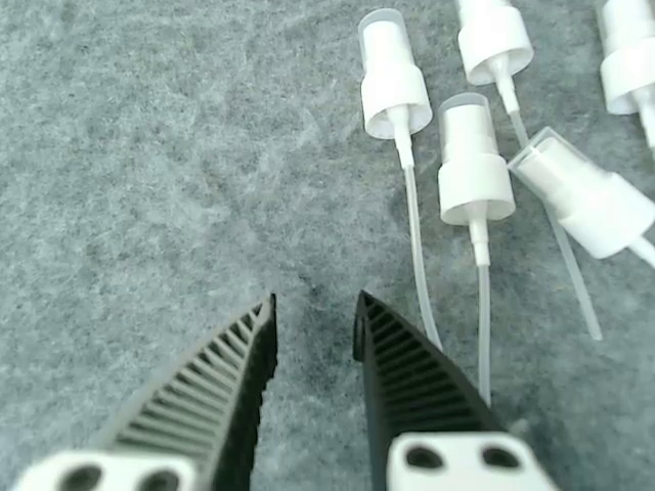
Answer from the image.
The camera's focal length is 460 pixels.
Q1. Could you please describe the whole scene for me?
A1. Several white spray pump tops with clear caps and thin tubes lie on a grey, felt-like surface, grouped toward the right side. At the bottom of the view, the two dark, ridged fingers of a gripper with white mounts reach into the picture. The left part of the surface is empty.

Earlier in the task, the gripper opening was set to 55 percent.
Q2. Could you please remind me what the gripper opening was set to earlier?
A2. The gripper opening was set to 55 percent.

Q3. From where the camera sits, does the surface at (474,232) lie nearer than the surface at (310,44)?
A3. Yes.

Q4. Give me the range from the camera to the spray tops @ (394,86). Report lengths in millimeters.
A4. 149 millimeters.

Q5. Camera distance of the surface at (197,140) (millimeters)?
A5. 163 millimeters.

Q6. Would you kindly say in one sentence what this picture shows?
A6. The picture shows an open gripper with dark ridged fingers over a grey surface where several white spray tops with thin tubes are lying.

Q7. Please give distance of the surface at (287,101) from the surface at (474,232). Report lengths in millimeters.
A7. 78 millimeters.

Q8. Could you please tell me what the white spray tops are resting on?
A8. The white spray tops are resting on a grey, felt-like surface.

